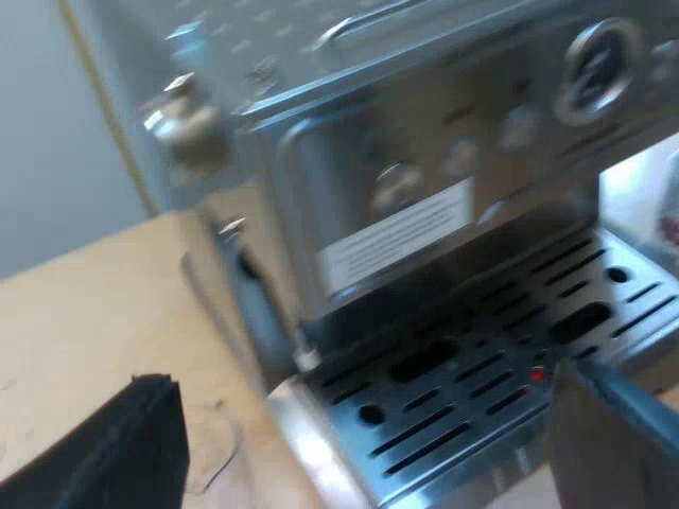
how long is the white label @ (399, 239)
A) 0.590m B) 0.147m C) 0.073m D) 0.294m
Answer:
C) 0.073m
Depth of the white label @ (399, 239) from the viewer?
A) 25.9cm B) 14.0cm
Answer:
A) 25.9cm
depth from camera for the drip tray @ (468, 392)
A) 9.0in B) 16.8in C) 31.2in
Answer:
B) 16.8in
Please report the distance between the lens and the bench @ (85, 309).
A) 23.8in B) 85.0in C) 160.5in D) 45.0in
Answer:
A) 23.8in
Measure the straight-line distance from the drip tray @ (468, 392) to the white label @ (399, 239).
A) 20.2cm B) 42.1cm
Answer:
A) 20.2cm
